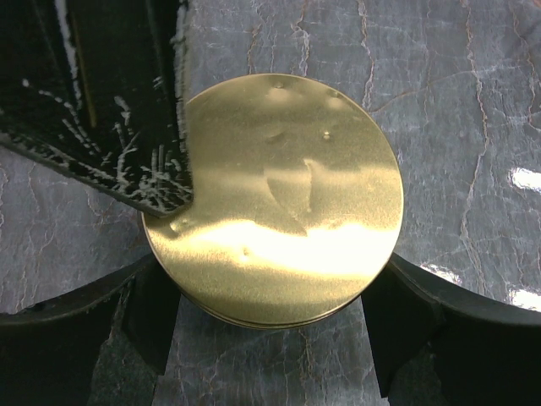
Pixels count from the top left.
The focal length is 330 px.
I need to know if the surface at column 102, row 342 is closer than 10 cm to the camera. yes
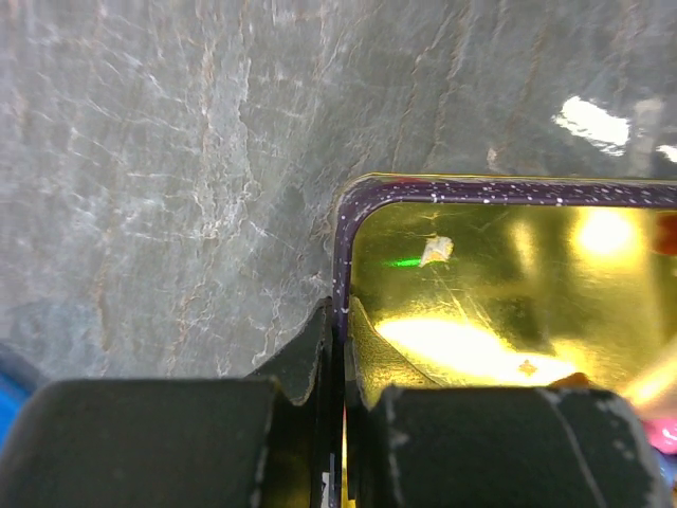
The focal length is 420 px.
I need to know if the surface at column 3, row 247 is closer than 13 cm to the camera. no
